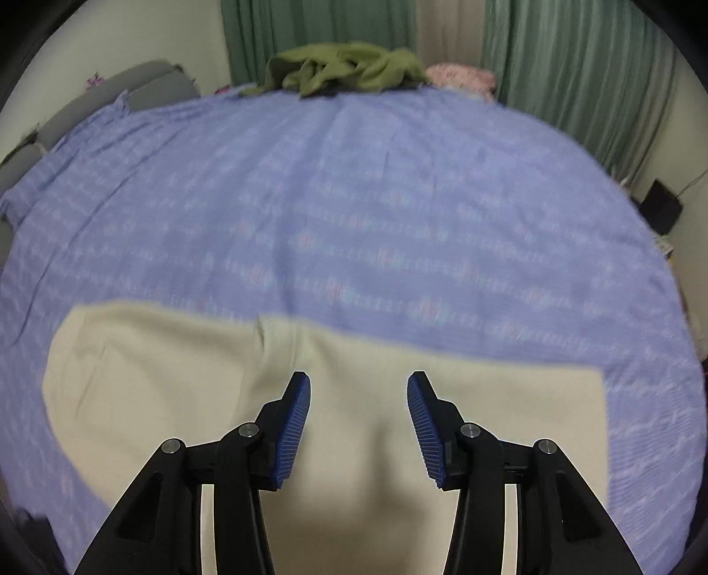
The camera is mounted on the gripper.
Find the distance between the spot at (386, 464) and the camera. (Unit: inches) Leave out the unit.
6.7
Find the distance between the spot at (198, 405) and the camera. (Unit: inches) Leave out the unit.
7.2
Find the distance between the spot at (414, 301) and the camera. (Unit: inches) Leave out the unit.
9.8
Find the distance between the spot at (424, 256) and the camera. (Unit: inches) Leave out the unit.
11.0
Find the distance between the spot at (526, 138) and the camera. (Unit: inches) Leave out the unit.
22.7
Find the distance between the spot at (508, 396) and the camera. (Unit: inches) Leave out the unit.
7.8
Along the viewing direction, how far away is the spot at (129, 345), in inches? Leave out the unit.
7.9
Can you estimate how far the spot at (386, 464) is from the spot at (508, 396), in inches? Leave out the unit.
4.6
